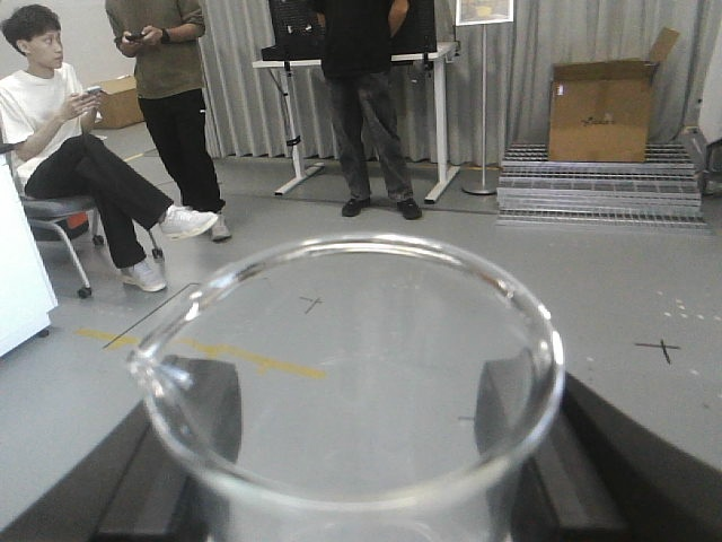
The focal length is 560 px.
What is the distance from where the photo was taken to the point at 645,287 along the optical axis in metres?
2.219

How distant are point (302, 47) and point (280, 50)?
0.149 meters

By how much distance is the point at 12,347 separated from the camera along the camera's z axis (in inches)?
85.20

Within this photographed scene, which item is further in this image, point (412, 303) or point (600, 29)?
point (600, 29)

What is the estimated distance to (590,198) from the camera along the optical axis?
2.858 meters

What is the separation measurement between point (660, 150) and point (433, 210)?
127.3 centimetres

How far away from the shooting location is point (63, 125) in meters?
2.565

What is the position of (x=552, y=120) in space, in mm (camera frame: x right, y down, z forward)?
(1019, -707, 2990)

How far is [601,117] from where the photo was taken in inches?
114.60

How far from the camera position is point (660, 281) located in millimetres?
2244

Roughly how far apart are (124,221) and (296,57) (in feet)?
4.737

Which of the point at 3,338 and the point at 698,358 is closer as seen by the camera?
the point at 698,358

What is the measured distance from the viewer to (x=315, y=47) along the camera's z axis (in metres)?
3.201

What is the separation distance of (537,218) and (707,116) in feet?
4.412

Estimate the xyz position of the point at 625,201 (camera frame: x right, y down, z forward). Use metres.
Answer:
(1.325, -0.257, 2.814)

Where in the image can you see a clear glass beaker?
(350, 339)

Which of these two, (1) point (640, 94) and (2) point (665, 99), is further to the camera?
(2) point (665, 99)

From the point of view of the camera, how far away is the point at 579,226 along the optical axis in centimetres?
279.1
